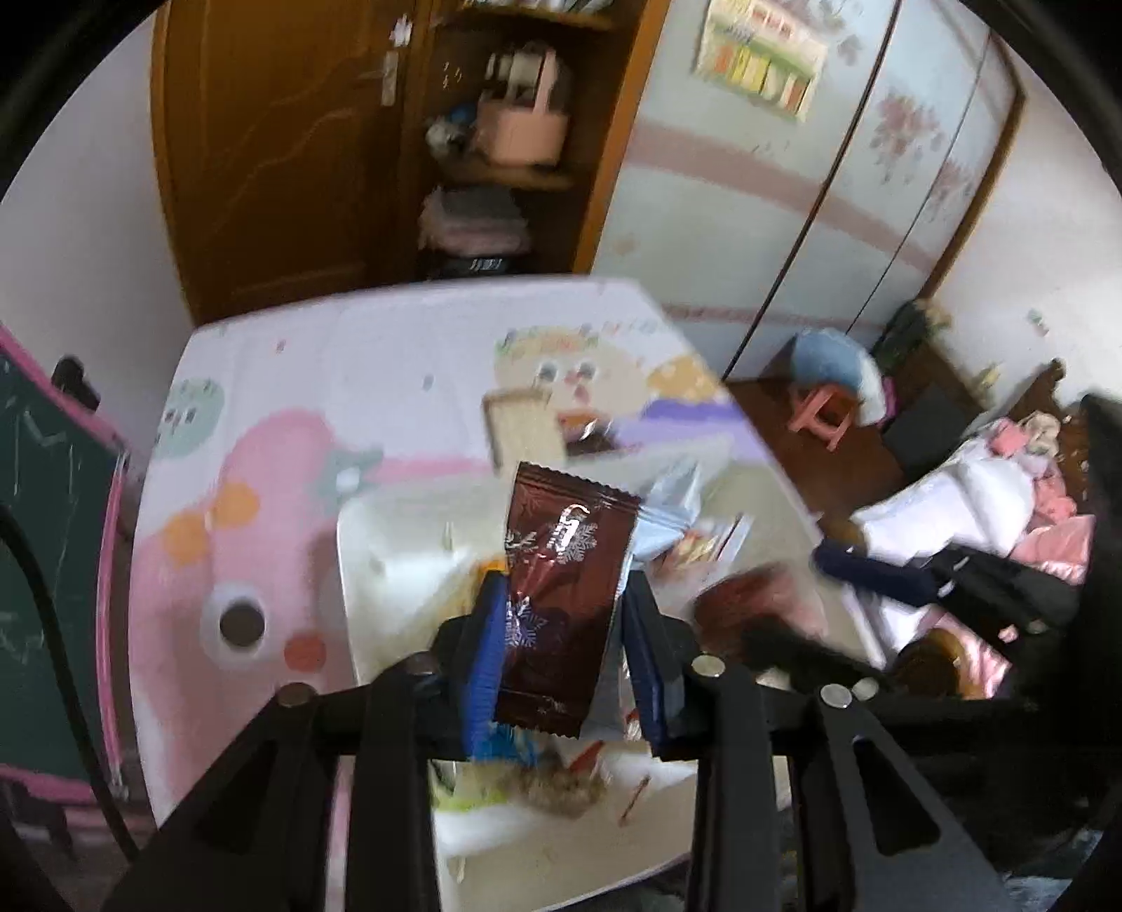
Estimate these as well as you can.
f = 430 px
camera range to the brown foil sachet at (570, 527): 10.7 centimetres
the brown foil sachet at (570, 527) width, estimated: 2.7 centimetres
